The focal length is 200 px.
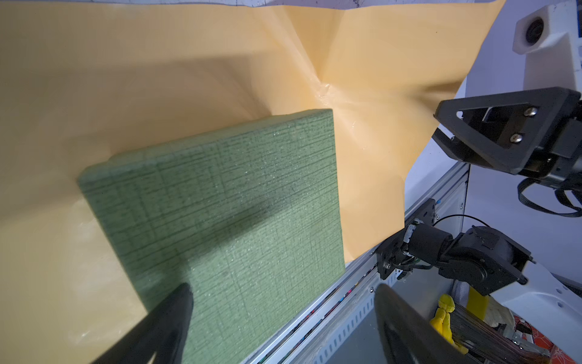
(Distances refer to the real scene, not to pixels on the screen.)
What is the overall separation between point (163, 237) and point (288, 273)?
0.082 metres

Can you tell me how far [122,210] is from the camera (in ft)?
0.268

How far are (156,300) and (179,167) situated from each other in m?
0.059

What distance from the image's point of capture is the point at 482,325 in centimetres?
59.1

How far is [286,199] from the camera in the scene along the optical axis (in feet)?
0.414

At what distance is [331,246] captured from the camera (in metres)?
0.160

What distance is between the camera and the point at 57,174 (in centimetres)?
12.2

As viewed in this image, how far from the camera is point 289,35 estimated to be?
0.186 m

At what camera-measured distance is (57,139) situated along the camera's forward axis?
0.119 meters

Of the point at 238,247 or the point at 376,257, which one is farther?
the point at 376,257

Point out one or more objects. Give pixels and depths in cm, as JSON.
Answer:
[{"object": "gift box", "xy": [220, 204], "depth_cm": 10.3}]

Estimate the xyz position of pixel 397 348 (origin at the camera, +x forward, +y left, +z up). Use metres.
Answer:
(0.081, -0.044, -0.063)

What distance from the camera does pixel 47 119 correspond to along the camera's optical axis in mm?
115

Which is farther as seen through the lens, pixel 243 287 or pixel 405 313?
pixel 243 287

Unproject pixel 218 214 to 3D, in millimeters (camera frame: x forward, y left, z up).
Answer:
(103, 34, -16)

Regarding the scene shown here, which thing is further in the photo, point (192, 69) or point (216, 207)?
point (192, 69)

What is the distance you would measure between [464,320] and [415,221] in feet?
1.511

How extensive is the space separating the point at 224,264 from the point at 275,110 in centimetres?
13.6
